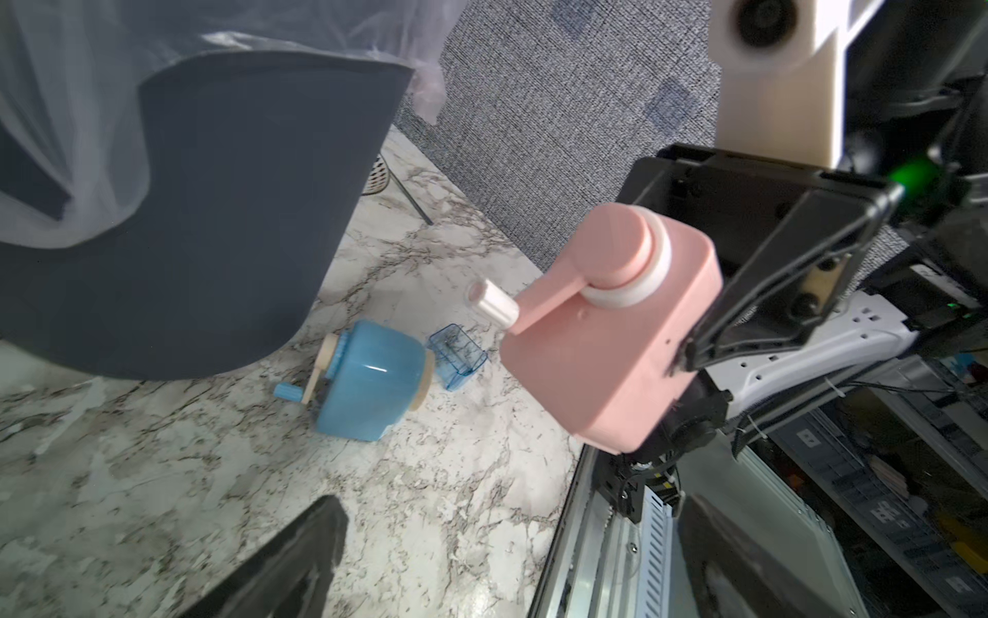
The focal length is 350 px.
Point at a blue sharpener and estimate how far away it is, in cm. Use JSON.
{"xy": [369, 379], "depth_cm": 23.4}
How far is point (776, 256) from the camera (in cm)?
11.9
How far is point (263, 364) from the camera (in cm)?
27.1
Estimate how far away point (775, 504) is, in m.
0.639
